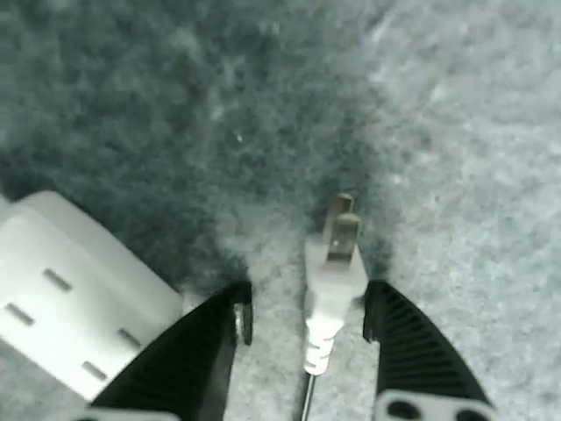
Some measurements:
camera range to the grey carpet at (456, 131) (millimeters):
100
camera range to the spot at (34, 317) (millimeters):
98
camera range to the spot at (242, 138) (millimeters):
98
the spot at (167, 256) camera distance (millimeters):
109
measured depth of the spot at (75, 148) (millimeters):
98
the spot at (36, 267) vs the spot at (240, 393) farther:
spot at (240, 393)
